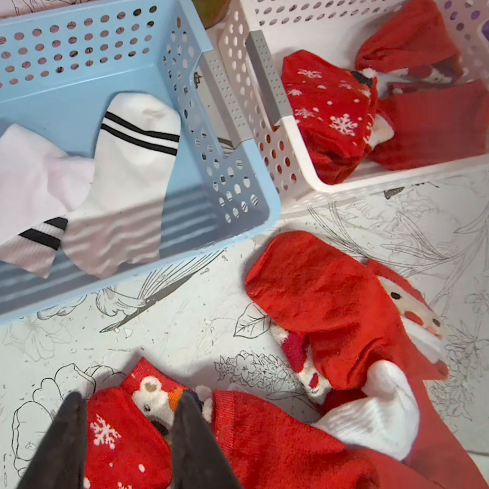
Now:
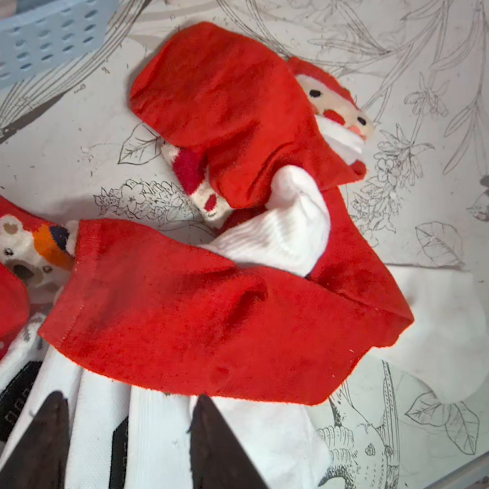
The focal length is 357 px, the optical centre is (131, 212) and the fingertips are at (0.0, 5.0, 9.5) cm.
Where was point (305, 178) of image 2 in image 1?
[398, 372]
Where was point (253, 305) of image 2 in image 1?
out of view
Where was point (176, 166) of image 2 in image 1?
[285, 346]
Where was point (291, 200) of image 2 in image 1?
[391, 394]
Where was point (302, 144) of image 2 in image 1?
[390, 340]
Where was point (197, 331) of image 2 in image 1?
out of view
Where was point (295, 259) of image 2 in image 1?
[395, 445]
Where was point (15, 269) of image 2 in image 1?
[154, 425]
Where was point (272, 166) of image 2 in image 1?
[367, 357]
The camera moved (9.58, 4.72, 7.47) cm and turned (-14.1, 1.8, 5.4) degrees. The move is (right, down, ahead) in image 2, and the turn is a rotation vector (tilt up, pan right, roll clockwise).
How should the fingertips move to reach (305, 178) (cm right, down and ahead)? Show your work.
Same point in image 1: (398, 372)
Lens distortion: small, but non-square pixels can throw off triangulation
Estimated depth ≈ 23.2 cm
Right of the camera = (x − centre x) × depth / focal length = (305 − 131) × 23.2 / 357 = 11.3 cm
Down from the camera = (y − centre y) × depth / focal length = (178 − 212) × 23.2 / 357 = -2.2 cm
Offset = (right, down, depth) − fingertips = (11.3, -2.2, 23.2) − (0.0, 5.0, 9.5) = (11.3, -7.2, 13.7) cm
If I closed now, would that point be between the fingertips? no
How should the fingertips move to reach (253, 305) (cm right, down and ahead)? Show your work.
Same point in image 1: out of view, so can't triangulate
Estimated depth ≈ 20.7 cm
Right of the camera ≈ 7.1 cm
Down from the camera ≈ 5.1 cm
Offset = (right, down, depth) − fingertips = (7.1, 5.1, 20.7) − (0.0, 5.0, 9.5) = (7.1, 0.1, 11.2) cm
If I closed now, would that point be between the fingertips? no
